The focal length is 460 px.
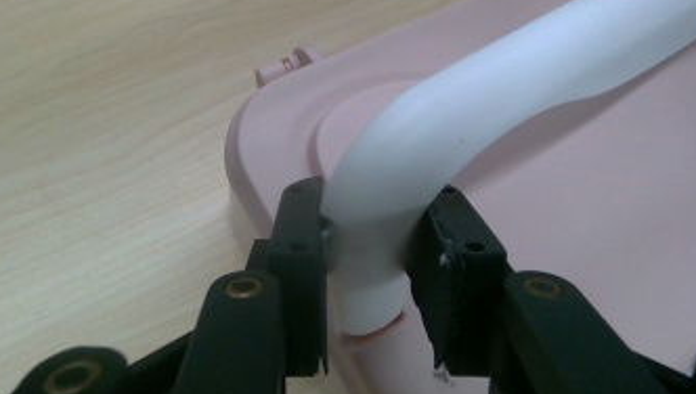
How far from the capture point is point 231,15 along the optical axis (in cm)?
29.7

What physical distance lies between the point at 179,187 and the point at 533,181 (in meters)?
0.20

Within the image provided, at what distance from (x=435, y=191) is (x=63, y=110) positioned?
0.823 feet

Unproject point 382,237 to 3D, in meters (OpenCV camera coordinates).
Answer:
(0.007, 0.008, 0.094)

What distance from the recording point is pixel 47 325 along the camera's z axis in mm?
235

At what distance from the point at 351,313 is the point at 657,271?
115 millimetres

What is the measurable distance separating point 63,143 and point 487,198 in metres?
0.24

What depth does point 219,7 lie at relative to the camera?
29.6 cm

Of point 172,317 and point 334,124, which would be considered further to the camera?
point 172,317

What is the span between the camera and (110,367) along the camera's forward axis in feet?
0.19

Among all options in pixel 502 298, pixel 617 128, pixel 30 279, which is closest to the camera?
pixel 502 298

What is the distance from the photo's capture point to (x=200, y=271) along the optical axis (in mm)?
262

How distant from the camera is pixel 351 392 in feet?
0.41

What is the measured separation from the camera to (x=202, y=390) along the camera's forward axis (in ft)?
0.17

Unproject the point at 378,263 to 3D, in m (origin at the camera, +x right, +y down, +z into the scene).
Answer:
(0.006, 0.014, 0.098)

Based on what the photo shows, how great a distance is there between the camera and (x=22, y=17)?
259mm

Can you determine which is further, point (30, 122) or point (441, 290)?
point (30, 122)

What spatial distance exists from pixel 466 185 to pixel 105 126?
0.724ft

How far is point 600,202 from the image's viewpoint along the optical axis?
157 millimetres

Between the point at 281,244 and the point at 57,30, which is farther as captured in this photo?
the point at 57,30

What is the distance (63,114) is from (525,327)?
0.911 feet

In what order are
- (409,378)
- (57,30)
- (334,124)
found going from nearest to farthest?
(409,378) → (334,124) → (57,30)

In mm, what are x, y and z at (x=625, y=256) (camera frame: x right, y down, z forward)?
(92, 20, 155)
